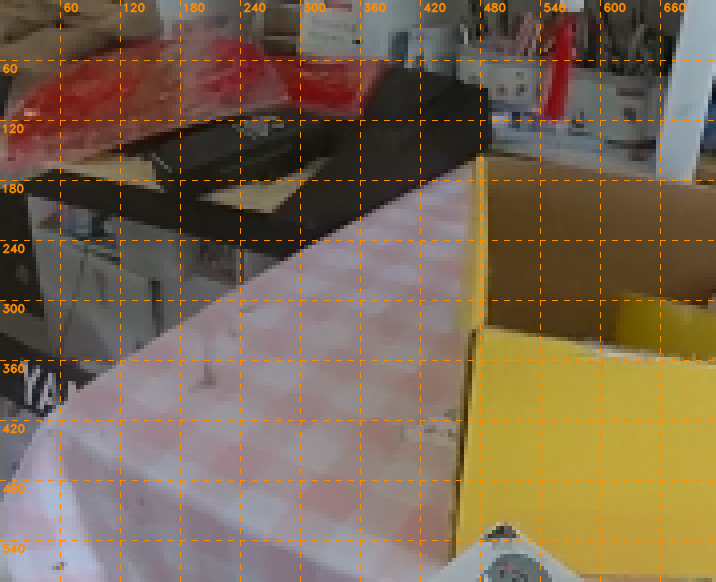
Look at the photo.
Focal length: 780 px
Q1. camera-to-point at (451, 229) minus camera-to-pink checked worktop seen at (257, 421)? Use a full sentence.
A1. The distance from the camera to the point at (451, 229) exceeds that to the pink checked worktop seen at (257, 421) by 23.5 cm.

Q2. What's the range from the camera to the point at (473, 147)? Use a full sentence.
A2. The point at (473, 147) lies at roughly 85.0 cm from the camera.

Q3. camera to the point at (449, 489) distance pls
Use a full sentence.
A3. Along the camera's viewing axis, the point at (449, 489) is 35.9 cm out.

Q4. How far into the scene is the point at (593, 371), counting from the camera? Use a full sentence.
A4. The camera's distance to the point at (593, 371) comes out to 25.8 cm.

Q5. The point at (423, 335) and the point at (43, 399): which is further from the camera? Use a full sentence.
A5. Given the point at (423, 335) and the point at (43, 399), the farther one from the lens is the point at (43, 399).

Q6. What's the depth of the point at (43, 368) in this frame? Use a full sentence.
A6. The depth of the point at (43, 368) is 116.1 cm.

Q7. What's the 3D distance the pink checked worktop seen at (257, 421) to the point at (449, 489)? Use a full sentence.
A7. The segment joining the pink checked worktop seen at (257, 421) and the point at (449, 489) has a length of 11.1 cm.

